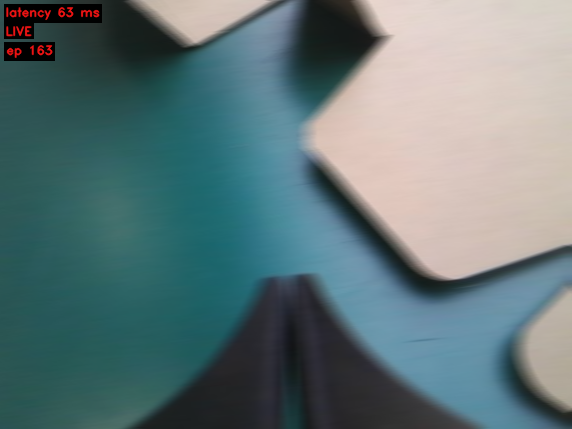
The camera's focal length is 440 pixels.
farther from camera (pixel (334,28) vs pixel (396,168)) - Pixel (334,28)
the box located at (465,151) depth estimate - 26.3 centimeters
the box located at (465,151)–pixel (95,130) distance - 23.2 centimeters
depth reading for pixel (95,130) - 29.1 centimeters
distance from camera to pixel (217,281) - 23.7 centimeters
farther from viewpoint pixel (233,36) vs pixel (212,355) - Pixel (233,36)
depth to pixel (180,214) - 25.7 centimeters
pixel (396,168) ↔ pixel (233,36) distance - 15.6 centimeters
